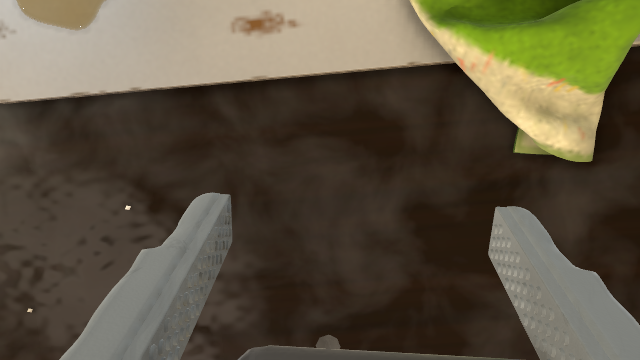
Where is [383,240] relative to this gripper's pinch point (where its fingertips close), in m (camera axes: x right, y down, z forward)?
(0.026, 0.023, 0.158)

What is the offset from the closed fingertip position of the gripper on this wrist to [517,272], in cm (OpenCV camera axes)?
(3.8, 1.0, -3.0)

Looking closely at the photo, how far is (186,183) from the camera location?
1.075ft

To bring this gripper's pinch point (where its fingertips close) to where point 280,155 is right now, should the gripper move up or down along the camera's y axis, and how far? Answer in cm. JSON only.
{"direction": "up", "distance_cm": 2.9}

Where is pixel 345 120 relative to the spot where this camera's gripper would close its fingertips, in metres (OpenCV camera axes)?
(0.003, -0.050, 0.153)

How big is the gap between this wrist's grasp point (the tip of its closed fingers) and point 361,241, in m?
0.16

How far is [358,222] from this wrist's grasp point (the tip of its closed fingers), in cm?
15.9

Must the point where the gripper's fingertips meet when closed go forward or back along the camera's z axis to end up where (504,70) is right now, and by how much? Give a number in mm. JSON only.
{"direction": "forward", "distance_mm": 117}

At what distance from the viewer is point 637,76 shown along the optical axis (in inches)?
12.30

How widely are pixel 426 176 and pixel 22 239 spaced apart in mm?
254

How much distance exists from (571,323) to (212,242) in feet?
0.29

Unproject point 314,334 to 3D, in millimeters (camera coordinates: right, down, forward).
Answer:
(-3, 96, 333)

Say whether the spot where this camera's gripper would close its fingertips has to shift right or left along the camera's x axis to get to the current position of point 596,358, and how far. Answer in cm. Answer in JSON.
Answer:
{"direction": "right", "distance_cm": 3.8}

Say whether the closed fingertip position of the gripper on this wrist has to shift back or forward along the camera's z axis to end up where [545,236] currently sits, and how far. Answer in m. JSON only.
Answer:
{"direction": "back", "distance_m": 0.024}

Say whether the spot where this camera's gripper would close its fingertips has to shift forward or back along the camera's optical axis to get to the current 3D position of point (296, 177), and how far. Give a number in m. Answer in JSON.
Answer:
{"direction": "forward", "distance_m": 0.157}

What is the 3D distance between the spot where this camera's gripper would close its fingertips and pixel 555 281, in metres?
0.06

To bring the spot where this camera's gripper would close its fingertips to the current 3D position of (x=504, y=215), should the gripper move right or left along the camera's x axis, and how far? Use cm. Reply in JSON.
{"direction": "right", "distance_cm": 4.1}

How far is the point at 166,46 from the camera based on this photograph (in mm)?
313

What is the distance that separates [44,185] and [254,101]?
14.1 cm

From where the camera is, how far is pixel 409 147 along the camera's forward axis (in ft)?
1.05
